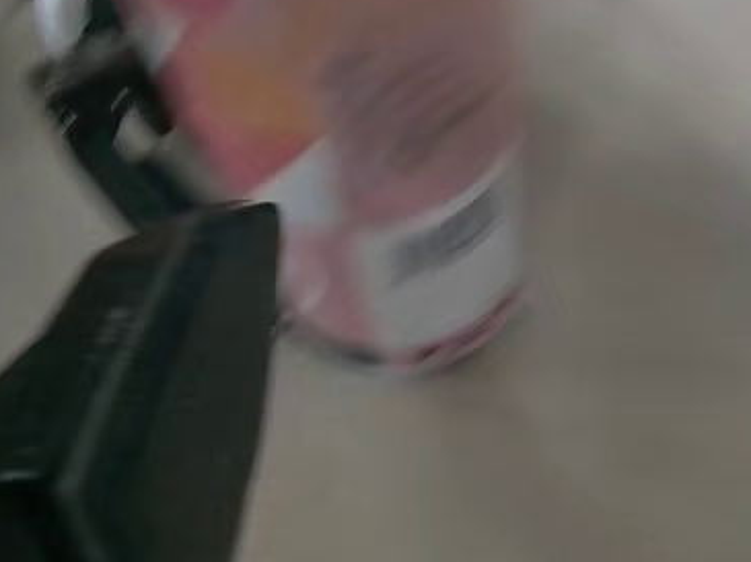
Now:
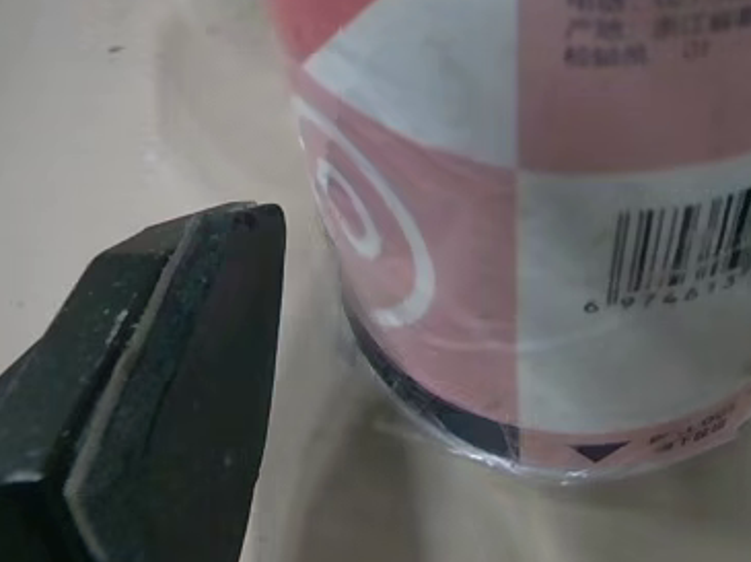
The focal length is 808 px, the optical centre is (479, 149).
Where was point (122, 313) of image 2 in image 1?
on the gripper
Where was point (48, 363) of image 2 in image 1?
on the gripper
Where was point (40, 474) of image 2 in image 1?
on the gripper
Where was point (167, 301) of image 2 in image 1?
on the gripper
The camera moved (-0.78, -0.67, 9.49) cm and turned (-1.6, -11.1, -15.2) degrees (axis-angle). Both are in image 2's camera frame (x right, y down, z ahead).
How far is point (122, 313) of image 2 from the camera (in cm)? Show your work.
Same point in image 1: it moves with the camera, so can't triangulate
Estimated depth ≈ 6.5 cm
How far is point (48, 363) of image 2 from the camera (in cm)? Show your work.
Same point in image 1: it moves with the camera, so can't triangulate
Estimated depth ≈ 6.0 cm
